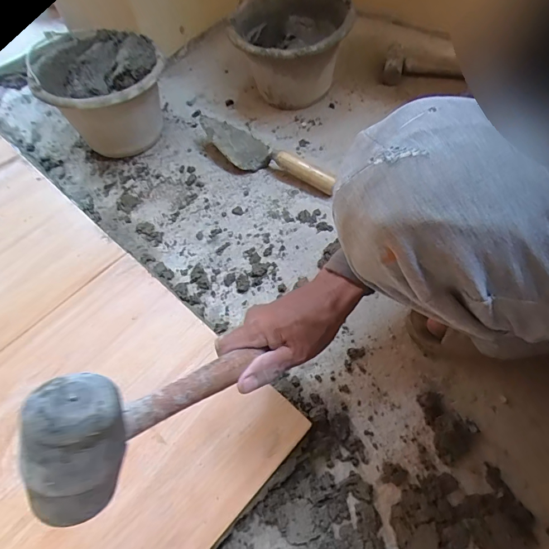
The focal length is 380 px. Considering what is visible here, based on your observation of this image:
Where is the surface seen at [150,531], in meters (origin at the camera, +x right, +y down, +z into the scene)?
(-0.136, 0.282, 0.416)

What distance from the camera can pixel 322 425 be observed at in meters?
0.48

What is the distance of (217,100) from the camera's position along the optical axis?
2.953ft

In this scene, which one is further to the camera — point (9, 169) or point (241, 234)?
point (9, 169)

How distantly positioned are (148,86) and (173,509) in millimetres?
674

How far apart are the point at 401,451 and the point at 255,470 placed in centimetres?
17.9

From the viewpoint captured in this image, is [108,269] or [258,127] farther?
[258,127]

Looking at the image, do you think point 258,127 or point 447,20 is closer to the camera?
point 258,127

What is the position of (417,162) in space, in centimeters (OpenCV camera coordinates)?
(7.2, -5.7, 19.1)

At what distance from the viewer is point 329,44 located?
2.340 feet

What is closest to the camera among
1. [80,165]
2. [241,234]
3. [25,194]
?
[241,234]

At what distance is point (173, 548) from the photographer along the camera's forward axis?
1.332 feet

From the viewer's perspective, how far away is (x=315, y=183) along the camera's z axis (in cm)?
68.8

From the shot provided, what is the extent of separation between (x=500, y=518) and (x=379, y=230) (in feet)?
1.28

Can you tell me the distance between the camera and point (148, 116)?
75.9cm

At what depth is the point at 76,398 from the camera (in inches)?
8.75

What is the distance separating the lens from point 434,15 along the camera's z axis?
1.04 meters

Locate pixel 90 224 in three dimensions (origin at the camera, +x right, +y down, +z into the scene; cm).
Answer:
(-33.2, -9.0, 68.1)

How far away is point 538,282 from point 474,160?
81 millimetres

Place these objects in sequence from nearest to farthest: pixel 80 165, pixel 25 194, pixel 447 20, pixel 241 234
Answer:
pixel 241 234, pixel 25 194, pixel 80 165, pixel 447 20

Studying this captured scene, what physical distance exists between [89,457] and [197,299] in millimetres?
394

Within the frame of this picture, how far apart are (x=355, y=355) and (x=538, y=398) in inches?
9.18

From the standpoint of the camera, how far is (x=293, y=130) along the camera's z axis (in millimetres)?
800
